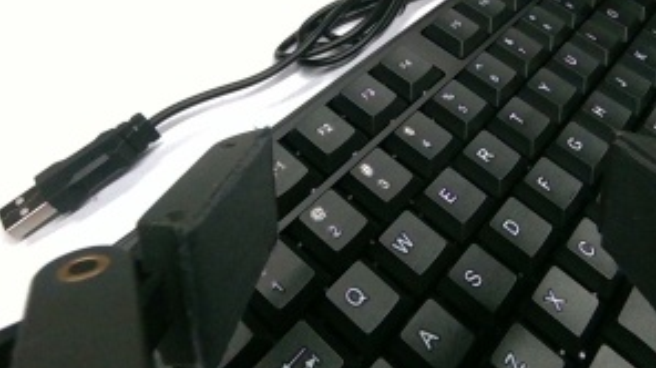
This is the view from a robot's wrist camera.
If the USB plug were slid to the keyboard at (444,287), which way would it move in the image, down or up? down
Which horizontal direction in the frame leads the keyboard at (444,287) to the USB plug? left
